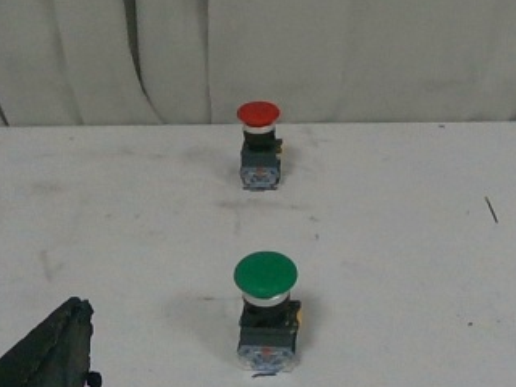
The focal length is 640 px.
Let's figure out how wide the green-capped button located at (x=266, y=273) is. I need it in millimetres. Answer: approx. 37 mm
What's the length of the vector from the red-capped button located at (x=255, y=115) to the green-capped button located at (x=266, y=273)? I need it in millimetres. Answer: approx. 214 mm
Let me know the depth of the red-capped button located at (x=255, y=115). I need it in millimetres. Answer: approx. 572 mm
